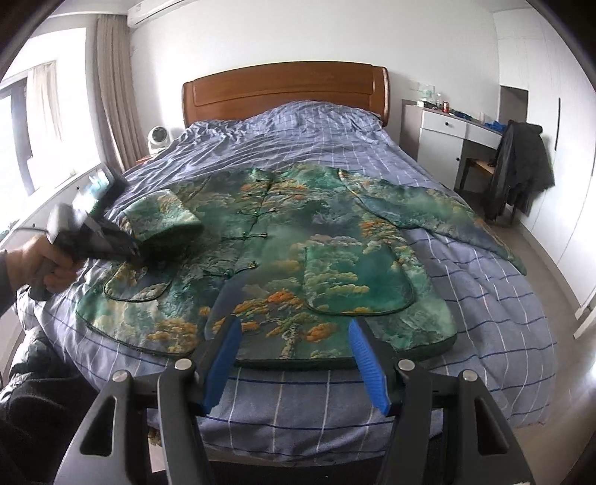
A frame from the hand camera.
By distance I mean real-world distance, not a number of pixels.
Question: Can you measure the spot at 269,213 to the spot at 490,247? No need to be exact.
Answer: 45 centimetres

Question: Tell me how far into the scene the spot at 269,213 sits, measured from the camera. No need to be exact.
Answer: 44 centimetres

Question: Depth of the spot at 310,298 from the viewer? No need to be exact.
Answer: 25 centimetres

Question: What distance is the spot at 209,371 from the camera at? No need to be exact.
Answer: 7 centimetres

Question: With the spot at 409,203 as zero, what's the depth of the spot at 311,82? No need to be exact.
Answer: 98 centimetres

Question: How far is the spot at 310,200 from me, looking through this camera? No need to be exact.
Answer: 47 centimetres

